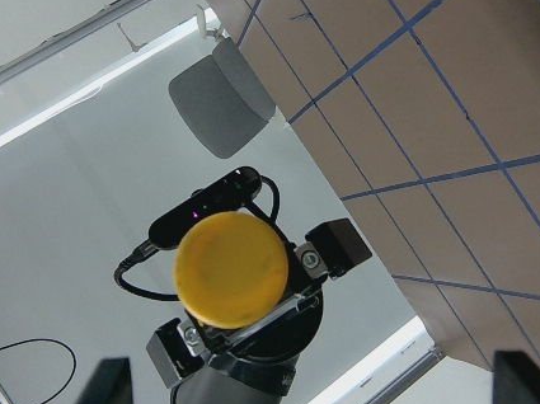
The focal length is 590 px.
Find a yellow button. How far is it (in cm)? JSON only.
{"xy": [230, 259], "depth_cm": 23.0}
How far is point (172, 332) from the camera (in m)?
0.34
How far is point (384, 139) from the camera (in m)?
1.11
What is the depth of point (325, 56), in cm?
111.6
